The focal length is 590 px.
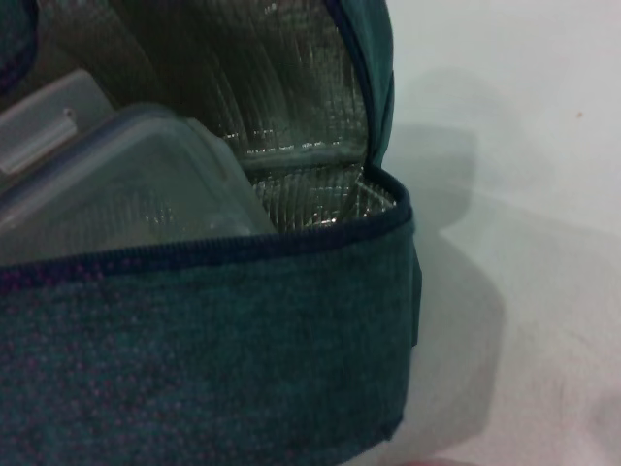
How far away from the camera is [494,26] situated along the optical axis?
0.39 meters

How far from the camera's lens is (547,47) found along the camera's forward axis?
369 mm

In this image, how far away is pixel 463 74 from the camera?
373 mm

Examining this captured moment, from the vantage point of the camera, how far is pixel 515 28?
0.39m

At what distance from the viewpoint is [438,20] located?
0.41 meters

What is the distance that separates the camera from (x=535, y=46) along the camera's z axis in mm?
372

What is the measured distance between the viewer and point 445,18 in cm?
40.7

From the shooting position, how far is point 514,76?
0.36 metres
